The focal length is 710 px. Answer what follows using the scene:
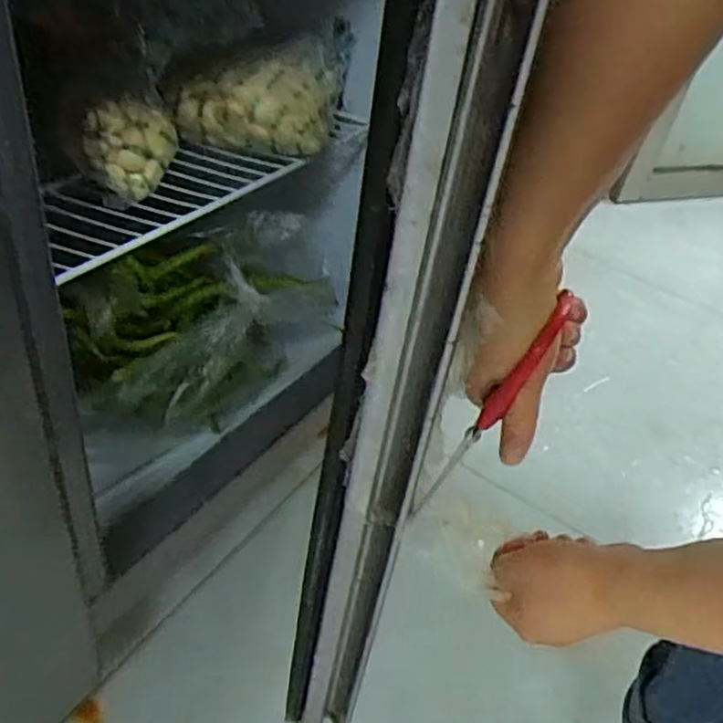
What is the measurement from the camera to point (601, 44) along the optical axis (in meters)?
0.291

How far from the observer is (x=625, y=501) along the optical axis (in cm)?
113.3

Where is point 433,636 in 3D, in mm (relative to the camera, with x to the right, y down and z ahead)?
(88, 339, 873)

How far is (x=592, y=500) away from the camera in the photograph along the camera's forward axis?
1127mm

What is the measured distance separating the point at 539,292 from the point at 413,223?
89 mm

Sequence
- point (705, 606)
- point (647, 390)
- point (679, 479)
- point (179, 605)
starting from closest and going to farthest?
point (705, 606) < point (179, 605) < point (679, 479) < point (647, 390)

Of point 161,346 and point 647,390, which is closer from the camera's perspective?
point 161,346

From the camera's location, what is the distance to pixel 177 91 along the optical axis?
74.3 centimetres

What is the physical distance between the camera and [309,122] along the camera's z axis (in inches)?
28.30

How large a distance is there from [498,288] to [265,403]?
63.5 centimetres

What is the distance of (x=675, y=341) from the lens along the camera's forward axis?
1.482m

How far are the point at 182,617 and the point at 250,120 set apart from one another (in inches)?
22.67

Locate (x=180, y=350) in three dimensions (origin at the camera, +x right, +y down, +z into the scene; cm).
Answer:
(-19.7, -1.2, 77.0)

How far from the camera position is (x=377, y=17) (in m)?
0.808

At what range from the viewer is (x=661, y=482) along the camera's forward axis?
1.169m

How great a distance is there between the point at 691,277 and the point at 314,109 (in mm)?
1299

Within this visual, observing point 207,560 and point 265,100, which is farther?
point 207,560

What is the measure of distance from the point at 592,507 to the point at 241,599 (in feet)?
1.856

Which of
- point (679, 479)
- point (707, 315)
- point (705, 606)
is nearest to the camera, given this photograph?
point (705, 606)

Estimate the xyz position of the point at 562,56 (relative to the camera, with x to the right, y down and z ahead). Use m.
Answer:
(0.083, -0.126, 0.293)

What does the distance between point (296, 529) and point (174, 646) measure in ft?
0.747

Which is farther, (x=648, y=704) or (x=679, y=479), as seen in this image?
(x=679, y=479)

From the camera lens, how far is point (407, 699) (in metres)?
0.829
